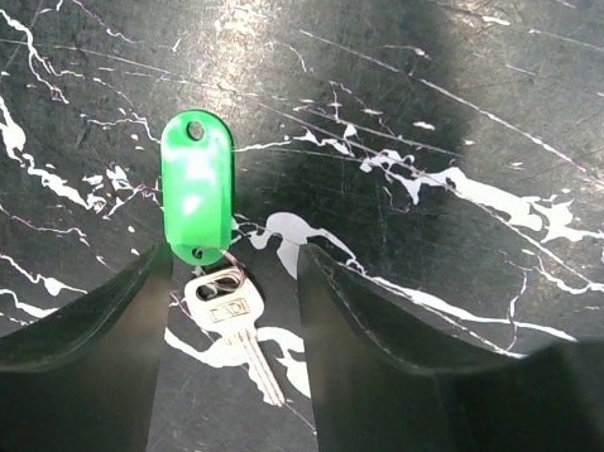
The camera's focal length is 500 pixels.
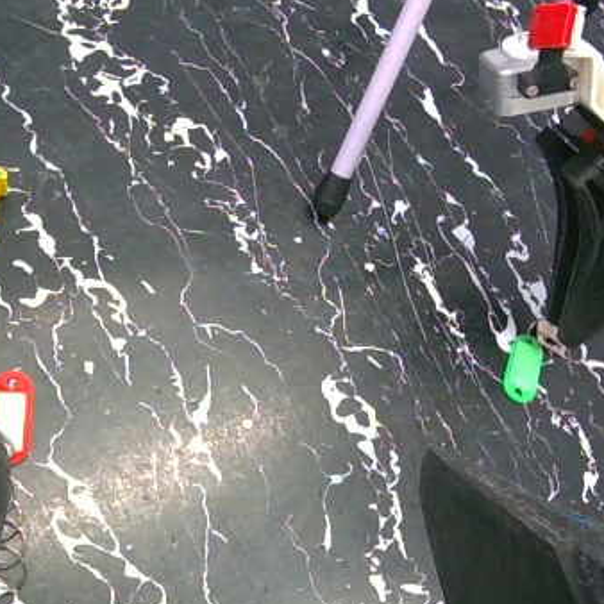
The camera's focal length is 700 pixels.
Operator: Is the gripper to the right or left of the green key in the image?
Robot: left
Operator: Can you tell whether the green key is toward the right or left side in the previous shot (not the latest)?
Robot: left
